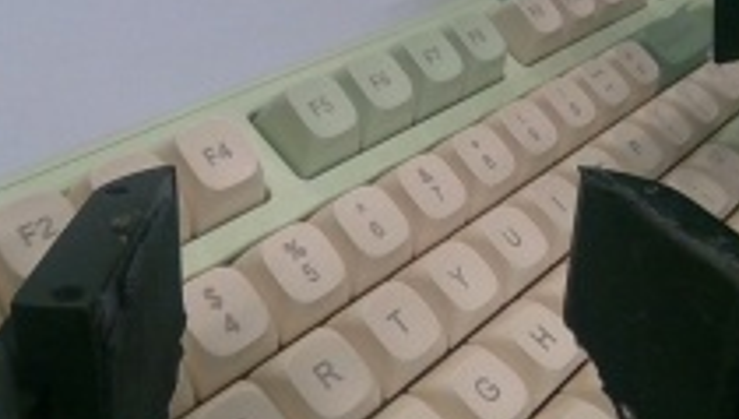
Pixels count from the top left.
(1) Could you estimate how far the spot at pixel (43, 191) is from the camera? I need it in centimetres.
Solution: Approx. 12 centimetres
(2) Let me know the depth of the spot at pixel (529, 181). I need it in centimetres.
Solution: Approx. 19 centimetres
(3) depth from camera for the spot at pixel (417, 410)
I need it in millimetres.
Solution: Approx. 133 millimetres
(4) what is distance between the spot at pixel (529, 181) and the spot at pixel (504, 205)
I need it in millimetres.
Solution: Approx. 16 millimetres
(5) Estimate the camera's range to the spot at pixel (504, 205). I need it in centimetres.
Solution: Approx. 17 centimetres
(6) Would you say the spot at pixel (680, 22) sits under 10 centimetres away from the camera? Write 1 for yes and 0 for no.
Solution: 0
